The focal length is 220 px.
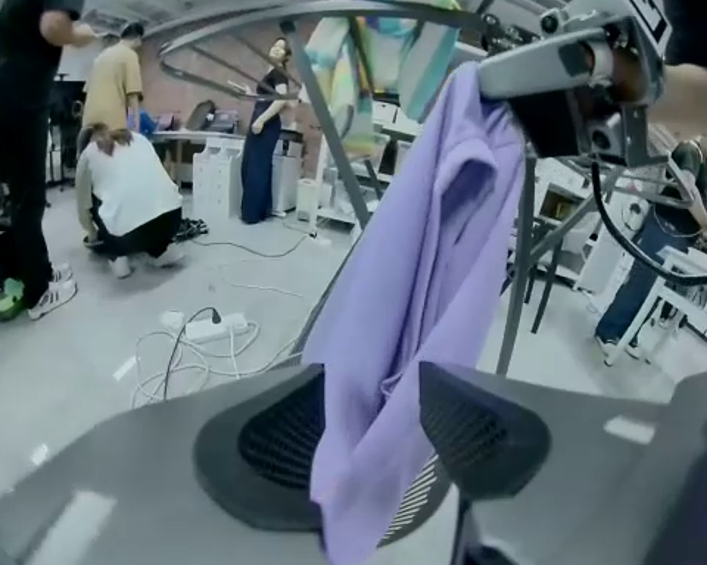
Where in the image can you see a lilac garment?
(414, 249)

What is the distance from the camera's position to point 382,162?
1.73 meters

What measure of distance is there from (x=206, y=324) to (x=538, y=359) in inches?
58.40

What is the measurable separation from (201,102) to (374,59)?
10.288 ft

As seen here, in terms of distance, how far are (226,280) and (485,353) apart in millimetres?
1293

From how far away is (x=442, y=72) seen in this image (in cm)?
25.7

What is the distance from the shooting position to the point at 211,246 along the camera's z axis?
1321 mm

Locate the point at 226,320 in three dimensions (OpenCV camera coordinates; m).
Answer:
(-0.482, 0.149, 0.796)

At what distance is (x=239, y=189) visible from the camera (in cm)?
183.3

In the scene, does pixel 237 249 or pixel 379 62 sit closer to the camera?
pixel 379 62

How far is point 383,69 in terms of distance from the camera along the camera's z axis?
353 mm

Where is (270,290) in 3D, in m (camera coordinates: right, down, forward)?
(-0.406, 0.044, 1.067)

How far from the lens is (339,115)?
0.874 feet

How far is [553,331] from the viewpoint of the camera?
112.8 cm

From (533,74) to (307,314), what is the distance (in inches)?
38.74

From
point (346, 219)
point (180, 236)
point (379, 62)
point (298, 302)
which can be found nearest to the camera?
point (379, 62)

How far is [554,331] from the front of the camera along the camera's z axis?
1133mm

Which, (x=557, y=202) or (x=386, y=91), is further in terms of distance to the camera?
(x=557, y=202)
